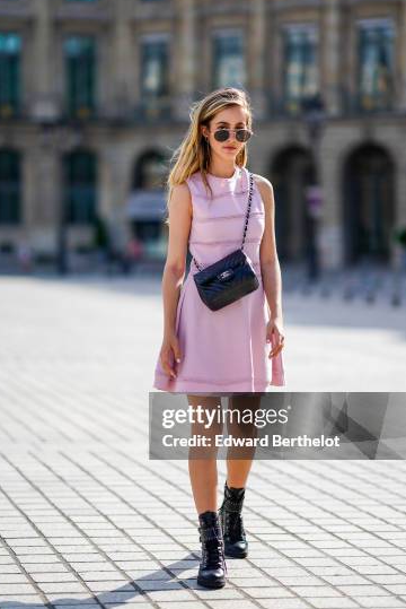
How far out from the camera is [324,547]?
1005 centimetres

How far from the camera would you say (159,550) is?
9.90m

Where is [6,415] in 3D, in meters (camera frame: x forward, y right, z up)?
(17.10, -1.71, -0.96)

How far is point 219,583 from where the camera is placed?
28.9 ft

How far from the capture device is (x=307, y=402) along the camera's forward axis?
17.7 m

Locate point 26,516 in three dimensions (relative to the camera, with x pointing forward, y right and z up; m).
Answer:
(10.97, -0.98, -1.18)

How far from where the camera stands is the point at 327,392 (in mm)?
19128

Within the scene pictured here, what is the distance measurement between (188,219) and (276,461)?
16.9 feet

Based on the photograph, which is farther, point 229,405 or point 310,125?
point 310,125

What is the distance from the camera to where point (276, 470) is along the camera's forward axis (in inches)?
530

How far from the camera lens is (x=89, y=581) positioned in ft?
29.4

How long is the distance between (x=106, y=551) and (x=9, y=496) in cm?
208

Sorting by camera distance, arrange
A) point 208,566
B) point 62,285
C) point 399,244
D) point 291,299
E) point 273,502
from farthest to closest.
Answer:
point 399,244 > point 62,285 > point 291,299 > point 273,502 > point 208,566

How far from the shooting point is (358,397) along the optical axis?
18409mm

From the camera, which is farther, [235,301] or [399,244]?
[399,244]

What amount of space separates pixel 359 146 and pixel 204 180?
69755 millimetres

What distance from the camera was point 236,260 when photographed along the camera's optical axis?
8.95m

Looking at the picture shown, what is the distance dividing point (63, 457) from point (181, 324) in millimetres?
5116

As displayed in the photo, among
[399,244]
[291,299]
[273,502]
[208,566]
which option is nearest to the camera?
[208,566]

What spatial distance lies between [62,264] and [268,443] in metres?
58.6

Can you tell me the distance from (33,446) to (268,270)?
5.71 metres

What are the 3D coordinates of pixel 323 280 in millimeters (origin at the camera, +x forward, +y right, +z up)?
(63225, 3858, 761)

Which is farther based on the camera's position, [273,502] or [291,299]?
[291,299]
